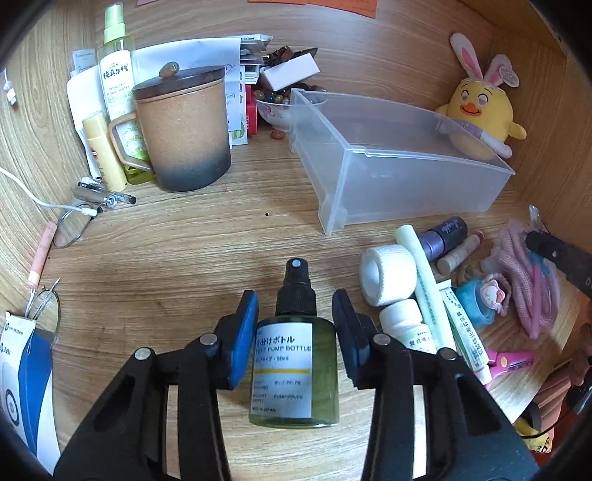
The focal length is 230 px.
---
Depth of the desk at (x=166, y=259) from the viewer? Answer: 156 millimetres
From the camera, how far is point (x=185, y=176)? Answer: 190 millimetres
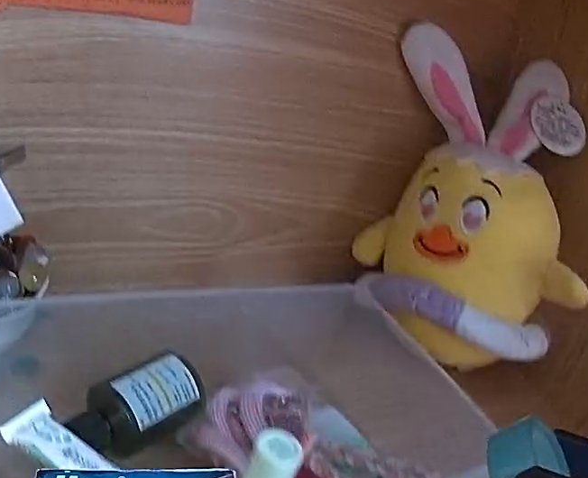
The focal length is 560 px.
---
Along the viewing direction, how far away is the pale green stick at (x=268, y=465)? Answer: 156 millimetres
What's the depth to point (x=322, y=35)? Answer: 409 millimetres
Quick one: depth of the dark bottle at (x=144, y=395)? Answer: 255 millimetres
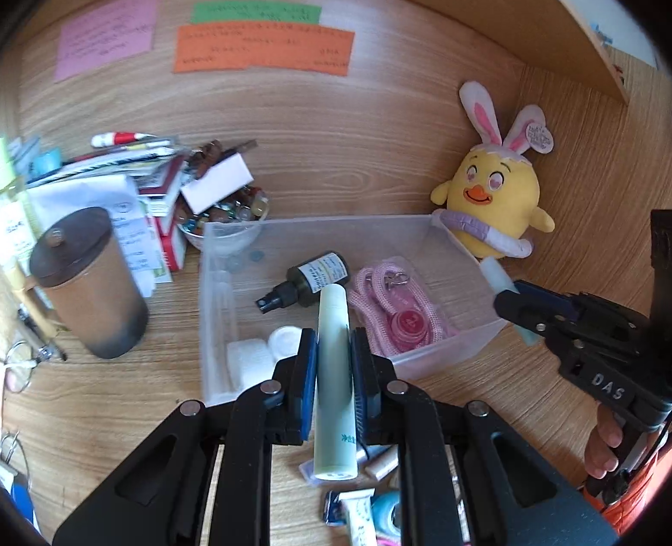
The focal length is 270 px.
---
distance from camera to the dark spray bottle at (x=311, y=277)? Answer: 235 millimetres
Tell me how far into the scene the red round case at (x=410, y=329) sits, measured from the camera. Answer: 213 millimetres
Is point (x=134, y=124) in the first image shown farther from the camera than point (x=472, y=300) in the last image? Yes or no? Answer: no
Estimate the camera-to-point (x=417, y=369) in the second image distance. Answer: 316 millimetres
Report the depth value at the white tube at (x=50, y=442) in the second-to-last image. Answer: 183 millimetres
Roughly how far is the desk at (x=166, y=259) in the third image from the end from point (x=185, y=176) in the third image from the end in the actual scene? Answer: 82 millimetres
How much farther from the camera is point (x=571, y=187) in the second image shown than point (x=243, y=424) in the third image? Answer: 392 millimetres
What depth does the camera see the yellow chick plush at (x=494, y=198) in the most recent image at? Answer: 305 millimetres
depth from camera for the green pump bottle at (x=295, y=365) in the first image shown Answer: 80 millimetres
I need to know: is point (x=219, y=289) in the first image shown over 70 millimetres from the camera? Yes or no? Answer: yes
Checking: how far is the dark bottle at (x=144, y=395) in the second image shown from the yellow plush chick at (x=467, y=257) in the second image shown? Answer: 260 millimetres
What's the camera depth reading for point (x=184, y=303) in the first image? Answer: 135 millimetres
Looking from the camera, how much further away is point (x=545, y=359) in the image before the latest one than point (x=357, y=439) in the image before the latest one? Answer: 206 millimetres
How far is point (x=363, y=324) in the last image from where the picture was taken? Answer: 238 millimetres
